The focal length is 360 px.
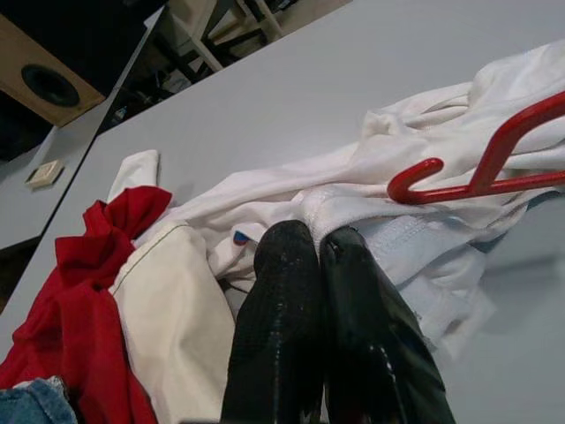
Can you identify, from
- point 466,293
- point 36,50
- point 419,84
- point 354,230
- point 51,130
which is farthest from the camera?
point 51,130

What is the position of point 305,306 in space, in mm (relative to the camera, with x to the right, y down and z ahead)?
(3, 16, 61)

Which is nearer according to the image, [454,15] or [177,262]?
[177,262]

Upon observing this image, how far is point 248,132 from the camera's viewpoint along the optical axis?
0.401 metres

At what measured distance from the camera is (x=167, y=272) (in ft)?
0.825

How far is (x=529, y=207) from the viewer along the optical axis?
202mm

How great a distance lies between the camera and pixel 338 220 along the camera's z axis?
88 mm

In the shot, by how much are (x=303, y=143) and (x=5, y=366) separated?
0.327 meters

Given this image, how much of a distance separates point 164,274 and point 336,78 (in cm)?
25.4

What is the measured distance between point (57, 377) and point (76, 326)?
0.123 feet

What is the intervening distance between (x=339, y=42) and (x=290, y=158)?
0.521ft

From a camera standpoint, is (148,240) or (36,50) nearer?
(148,240)

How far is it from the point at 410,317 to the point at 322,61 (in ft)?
1.257

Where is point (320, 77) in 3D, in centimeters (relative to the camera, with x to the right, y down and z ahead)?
(3.8, -14.3, 38.2)

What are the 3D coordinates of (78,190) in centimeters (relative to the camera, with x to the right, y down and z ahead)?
(-35.1, -3.6, 60.3)

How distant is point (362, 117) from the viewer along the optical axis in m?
0.316

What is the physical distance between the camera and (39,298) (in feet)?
1.126

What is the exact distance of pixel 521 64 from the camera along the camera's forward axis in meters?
0.223

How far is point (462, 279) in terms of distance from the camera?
18.8cm

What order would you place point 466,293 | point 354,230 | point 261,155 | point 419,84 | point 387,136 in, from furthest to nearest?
point 261,155, point 419,84, point 387,136, point 466,293, point 354,230

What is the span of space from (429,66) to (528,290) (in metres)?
0.204

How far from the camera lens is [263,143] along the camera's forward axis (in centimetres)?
37.6

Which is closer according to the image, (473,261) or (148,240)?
(473,261)
